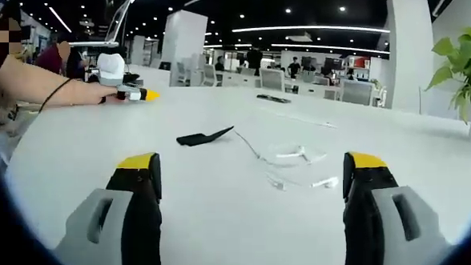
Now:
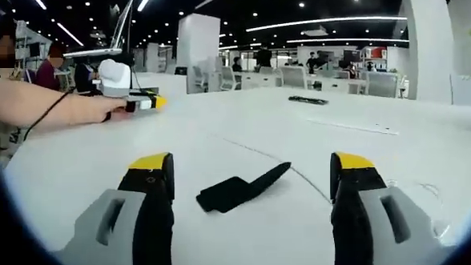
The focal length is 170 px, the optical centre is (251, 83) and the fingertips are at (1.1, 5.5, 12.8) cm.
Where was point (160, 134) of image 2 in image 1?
[148, 121]
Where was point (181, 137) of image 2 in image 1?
[167, 124]
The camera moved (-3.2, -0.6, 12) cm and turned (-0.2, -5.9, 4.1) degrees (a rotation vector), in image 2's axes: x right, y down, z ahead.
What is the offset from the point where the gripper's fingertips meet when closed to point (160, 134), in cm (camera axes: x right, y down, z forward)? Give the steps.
In image 1: (148, 121)
Lens distortion: too large to triangulate
Depth by eye ≈ 25.3 cm
Right of the camera ≈ -15.7 cm
Down from the camera ≈ 8.9 cm
Offset = (right, down, depth) − fingertips = (-15.7, 8.9, 25.3) − (1.1, 5.5, 12.8) = (-16.8, 3.4, 12.5) cm
Between the fingers? no
